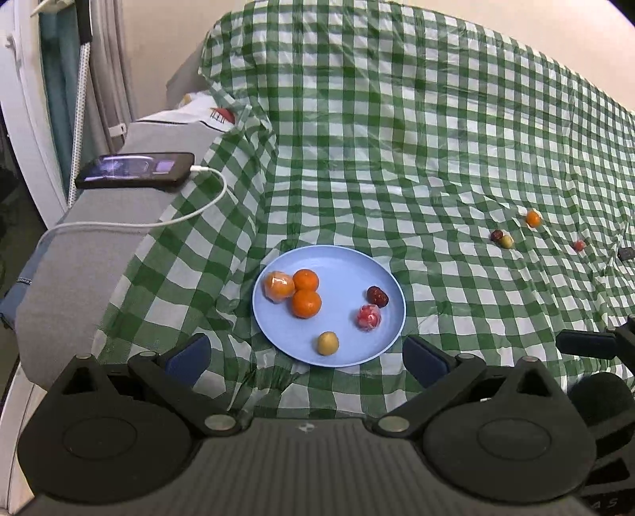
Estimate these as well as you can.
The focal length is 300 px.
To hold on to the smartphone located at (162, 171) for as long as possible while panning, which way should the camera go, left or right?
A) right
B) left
B
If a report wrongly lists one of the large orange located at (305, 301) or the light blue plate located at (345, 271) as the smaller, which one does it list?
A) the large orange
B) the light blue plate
B
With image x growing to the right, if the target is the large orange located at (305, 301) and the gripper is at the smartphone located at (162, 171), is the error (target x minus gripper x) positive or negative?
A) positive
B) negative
A
